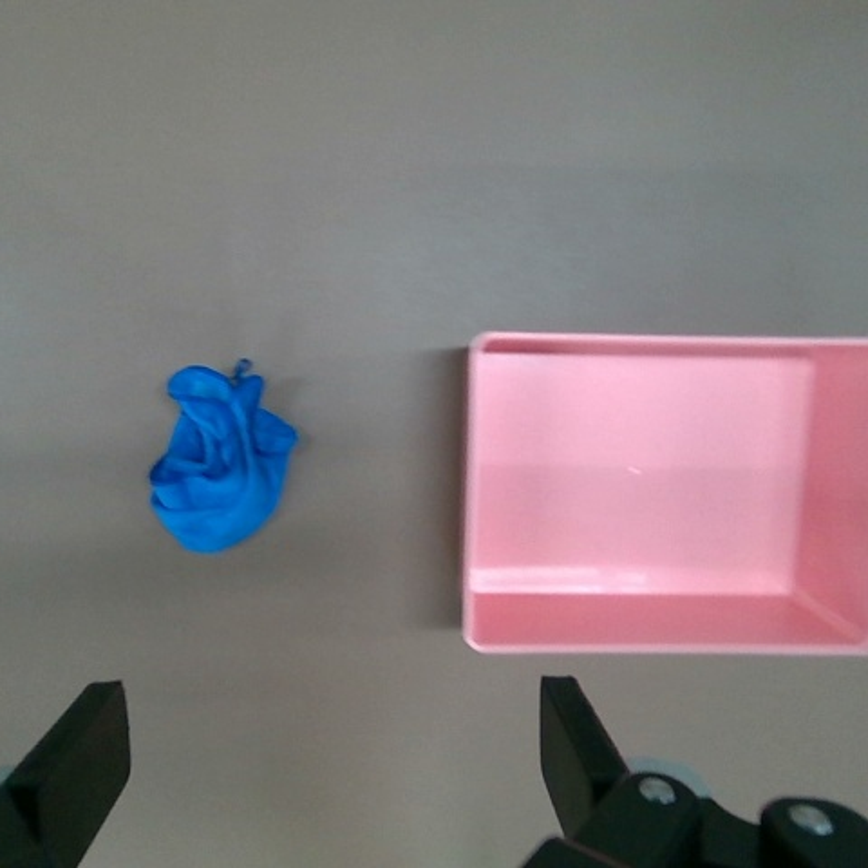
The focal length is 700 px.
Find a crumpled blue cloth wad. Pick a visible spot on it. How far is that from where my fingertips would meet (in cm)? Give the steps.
Where the fingertips would meet: at (334, 691), depth ≈ 16.4 cm
Crumpled blue cloth wad: at (219, 460), depth ≈ 58.3 cm
Forward = object depth − fingertip depth = 58.3 − 16.4 = 41.9 cm
Right of the fingertips ≈ -12.3 cm
Down from the fingertips ≈ -4.0 cm
Distance = √(forward² + right² + down²) = √(41.9² + (-12.3)² + (-4.0)²) = 43.9 cm
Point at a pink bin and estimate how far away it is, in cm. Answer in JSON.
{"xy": [682, 492], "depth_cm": 61.7}
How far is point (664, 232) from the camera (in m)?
0.584
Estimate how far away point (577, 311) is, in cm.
59.3
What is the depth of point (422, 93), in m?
0.568
